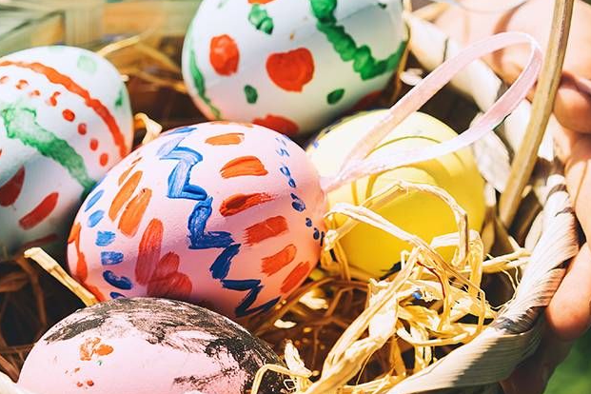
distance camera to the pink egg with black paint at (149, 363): 14 inches.
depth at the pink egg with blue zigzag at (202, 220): 15 inches.
